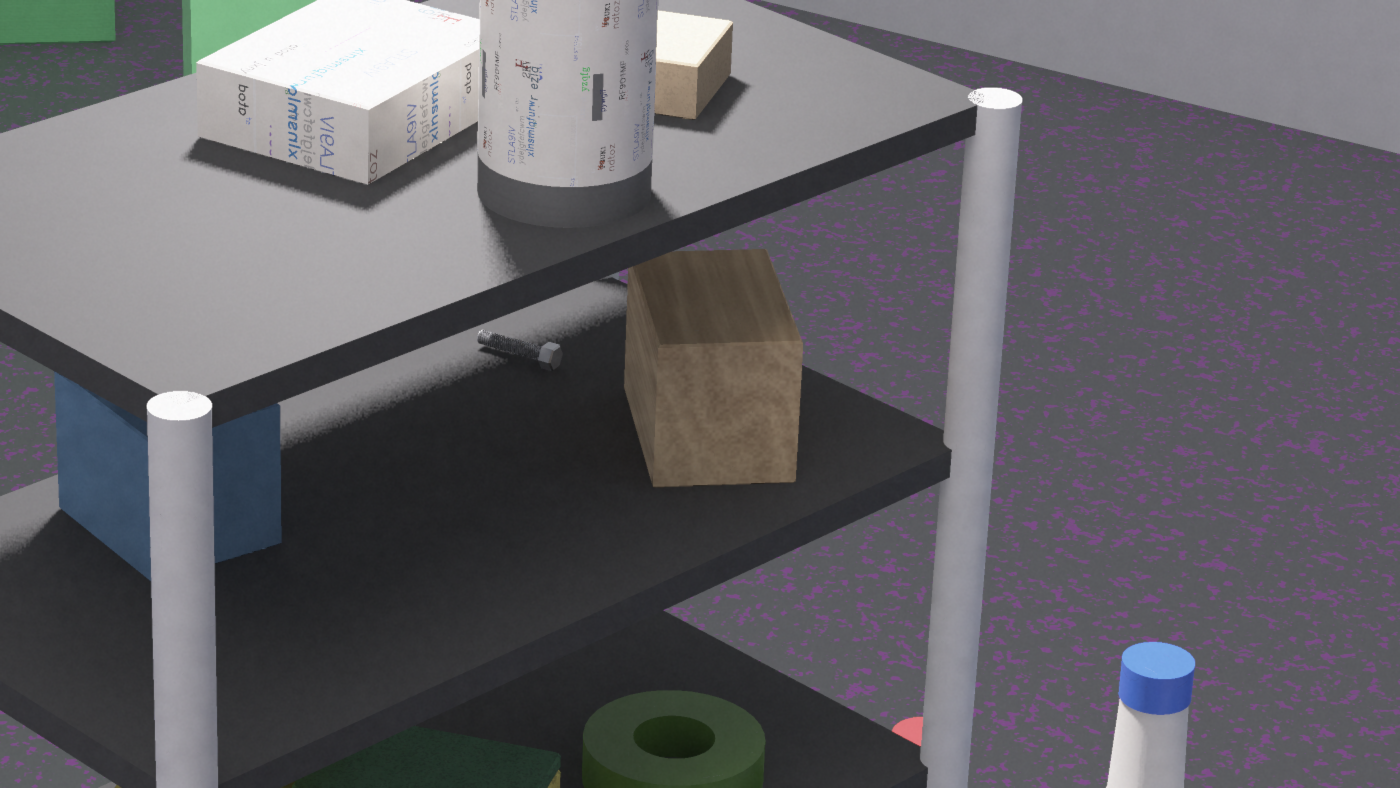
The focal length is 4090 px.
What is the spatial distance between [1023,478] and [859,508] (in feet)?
8.165

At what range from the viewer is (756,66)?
4.954 ft

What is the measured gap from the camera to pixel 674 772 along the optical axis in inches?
61.62

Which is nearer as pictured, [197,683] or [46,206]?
[197,683]

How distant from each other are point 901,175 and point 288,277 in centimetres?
334.2

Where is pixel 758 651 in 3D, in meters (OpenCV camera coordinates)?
(0.053, 0.231, 3.674)

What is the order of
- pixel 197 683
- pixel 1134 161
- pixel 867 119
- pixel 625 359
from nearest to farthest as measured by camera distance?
pixel 197 683 → pixel 867 119 → pixel 625 359 → pixel 1134 161

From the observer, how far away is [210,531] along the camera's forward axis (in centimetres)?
126.2

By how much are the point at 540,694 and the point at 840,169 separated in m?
0.312

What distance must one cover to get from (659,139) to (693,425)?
117 millimetres

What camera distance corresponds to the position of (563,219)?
4.504 ft

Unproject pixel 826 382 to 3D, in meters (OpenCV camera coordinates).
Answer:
(0.049, -0.004, 1.596)

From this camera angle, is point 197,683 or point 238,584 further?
point 238,584

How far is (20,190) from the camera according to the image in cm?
138.4

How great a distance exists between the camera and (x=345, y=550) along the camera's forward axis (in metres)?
1.460

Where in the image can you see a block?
(713,369)

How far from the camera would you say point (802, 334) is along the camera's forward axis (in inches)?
167.89

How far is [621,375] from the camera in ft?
5.230

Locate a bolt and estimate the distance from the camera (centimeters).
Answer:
(524,349), 159.8 centimeters
